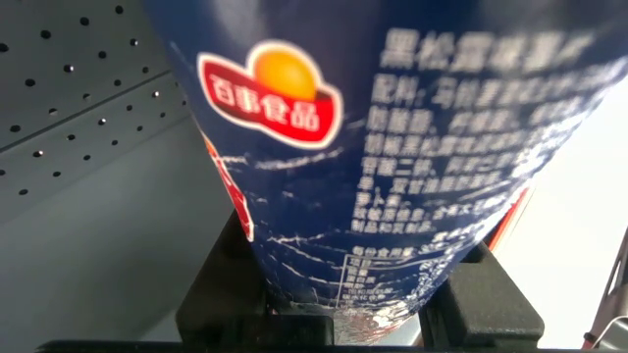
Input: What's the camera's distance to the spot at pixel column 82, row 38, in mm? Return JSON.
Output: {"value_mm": 217}
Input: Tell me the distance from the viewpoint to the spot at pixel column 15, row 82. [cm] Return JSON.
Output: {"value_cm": 20.1}
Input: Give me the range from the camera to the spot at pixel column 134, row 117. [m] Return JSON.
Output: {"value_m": 0.268}
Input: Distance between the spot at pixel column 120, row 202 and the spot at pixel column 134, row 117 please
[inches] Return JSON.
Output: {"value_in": 3.0}
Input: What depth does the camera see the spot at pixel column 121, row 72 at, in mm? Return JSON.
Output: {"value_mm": 245}
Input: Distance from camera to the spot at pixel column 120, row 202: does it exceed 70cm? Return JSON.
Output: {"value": false}
